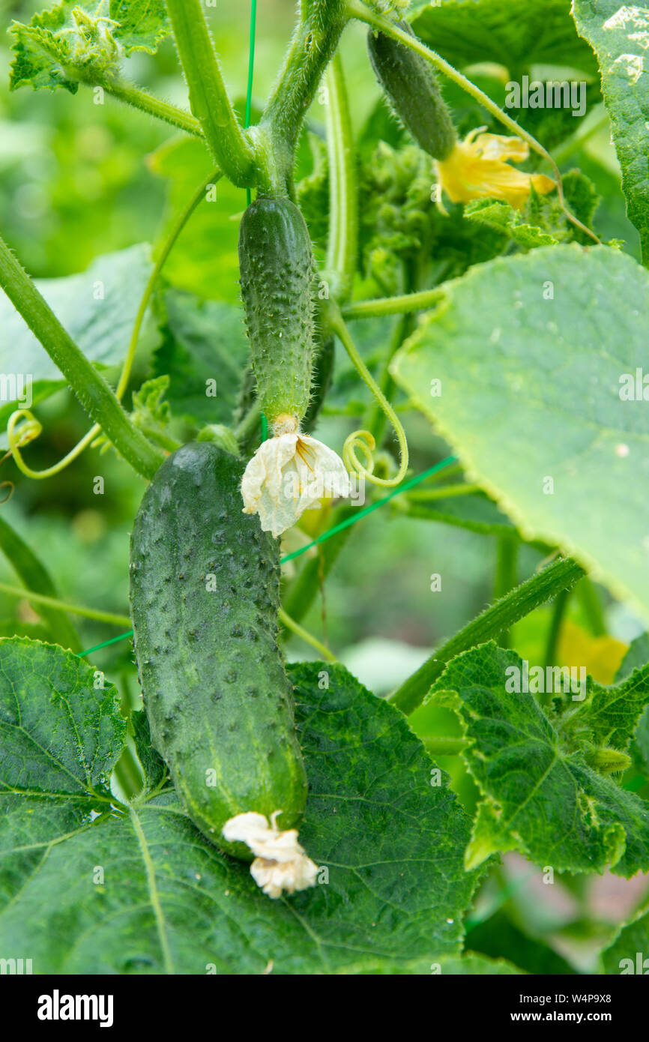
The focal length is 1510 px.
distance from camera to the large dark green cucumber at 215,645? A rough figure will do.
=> 374 mm
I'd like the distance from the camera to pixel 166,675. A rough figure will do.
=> 377 mm
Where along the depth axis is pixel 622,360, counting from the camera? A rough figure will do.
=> 331 mm
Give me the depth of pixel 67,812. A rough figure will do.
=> 383 mm
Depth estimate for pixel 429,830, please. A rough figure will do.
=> 382 mm
